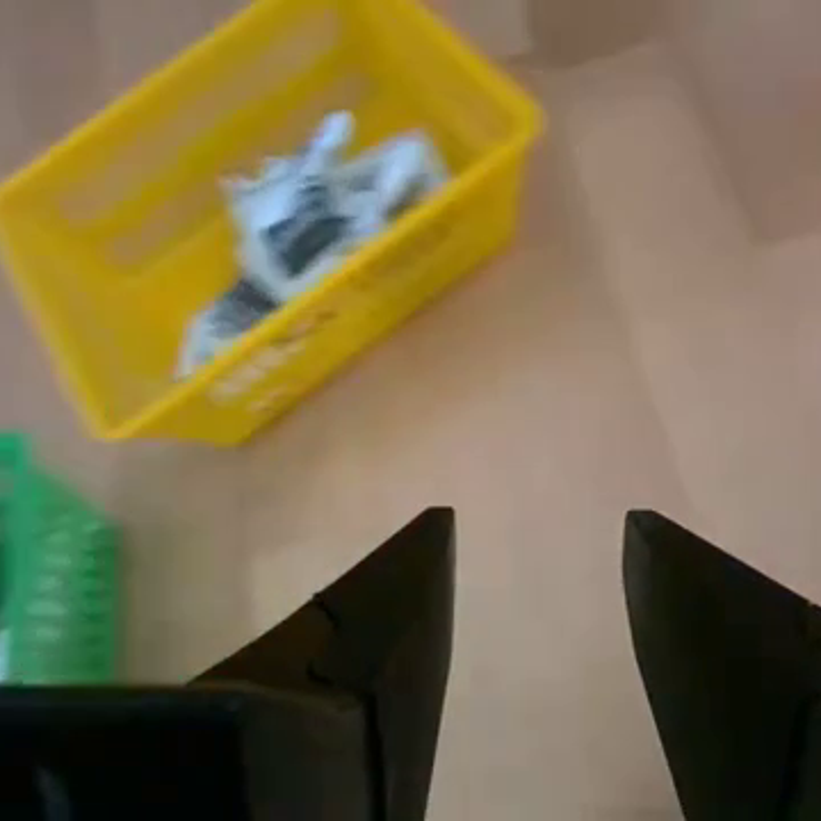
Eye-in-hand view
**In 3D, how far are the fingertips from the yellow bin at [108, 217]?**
Something like 228 mm.

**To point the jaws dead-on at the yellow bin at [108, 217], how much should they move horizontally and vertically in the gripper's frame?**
Move 143 mm to the left and 33 mm up.

